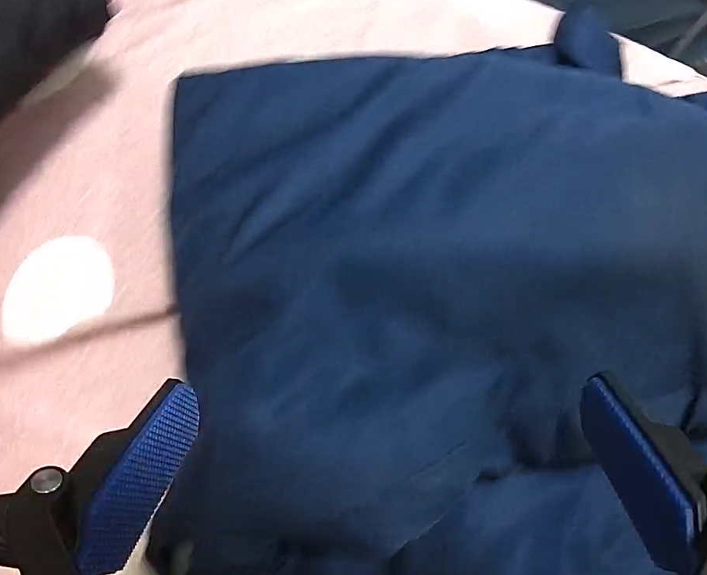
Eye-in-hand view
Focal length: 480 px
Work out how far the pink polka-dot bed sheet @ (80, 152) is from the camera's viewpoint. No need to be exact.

26 centimetres.

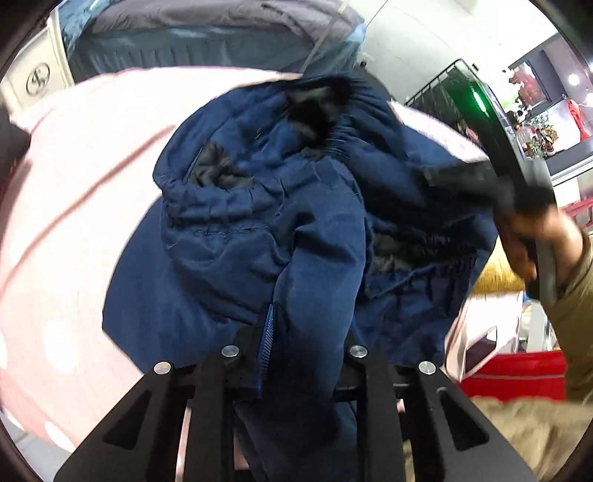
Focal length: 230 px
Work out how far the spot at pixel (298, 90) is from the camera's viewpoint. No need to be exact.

18 centimetres.

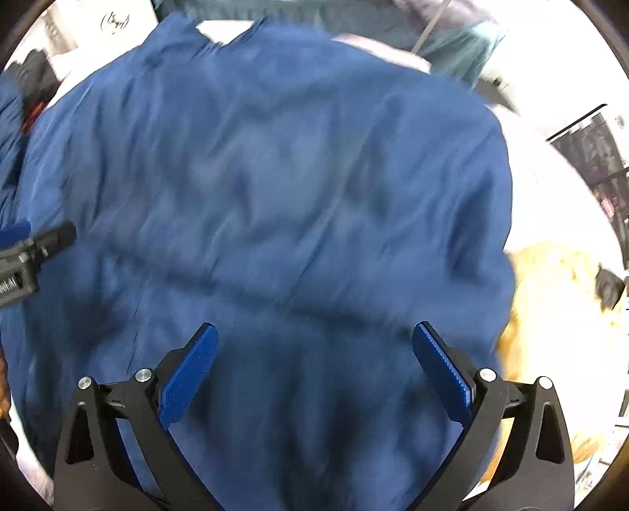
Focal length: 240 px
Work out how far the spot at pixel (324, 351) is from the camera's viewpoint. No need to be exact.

16 centimetres.

